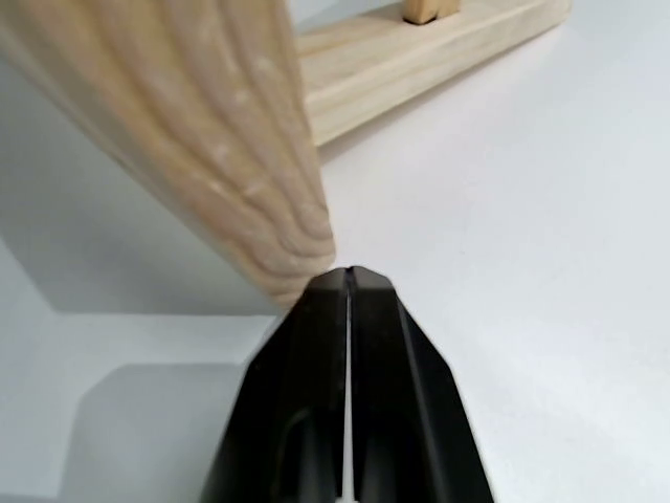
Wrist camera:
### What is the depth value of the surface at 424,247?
About 11.5 centimeters

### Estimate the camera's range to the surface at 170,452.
About 8.1 centimeters

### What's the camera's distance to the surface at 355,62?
About 11.9 centimeters

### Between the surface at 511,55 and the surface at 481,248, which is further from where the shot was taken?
The surface at 511,55

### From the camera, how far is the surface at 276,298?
About 10.0 centimeters

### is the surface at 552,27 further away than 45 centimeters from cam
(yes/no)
No

